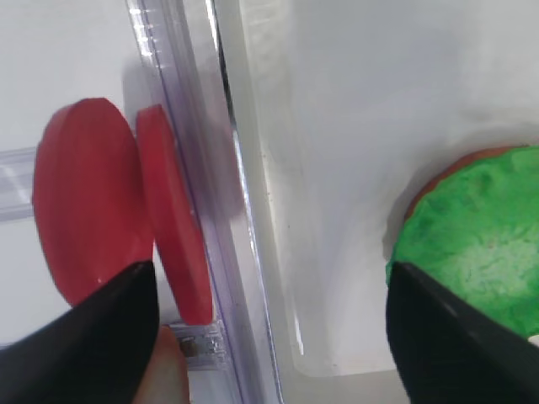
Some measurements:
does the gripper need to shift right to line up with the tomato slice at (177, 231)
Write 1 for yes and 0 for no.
0

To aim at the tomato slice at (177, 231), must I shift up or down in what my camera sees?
up

